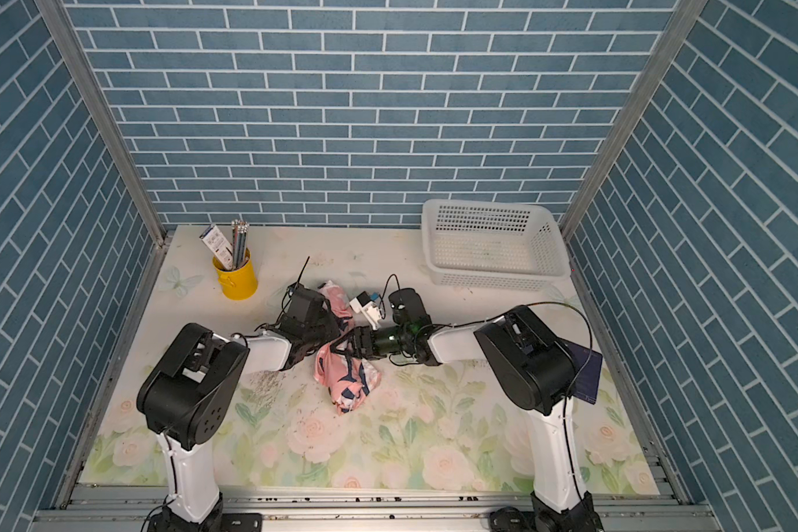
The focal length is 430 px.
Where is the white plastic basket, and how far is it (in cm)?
(477, 245), 121.4 cm
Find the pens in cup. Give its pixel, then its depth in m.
(239, 230), 1.001 m
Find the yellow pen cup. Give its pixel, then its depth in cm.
(239, 283), 102.3 cm
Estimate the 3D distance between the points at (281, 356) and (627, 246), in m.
0.85
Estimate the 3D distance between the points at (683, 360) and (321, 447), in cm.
73.7
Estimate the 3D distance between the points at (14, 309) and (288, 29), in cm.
71.1
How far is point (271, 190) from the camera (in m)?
1.15
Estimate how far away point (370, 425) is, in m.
0.88
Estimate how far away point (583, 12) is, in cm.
82.5
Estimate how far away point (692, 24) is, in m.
0.82
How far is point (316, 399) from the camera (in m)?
0.92
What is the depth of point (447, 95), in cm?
95.1
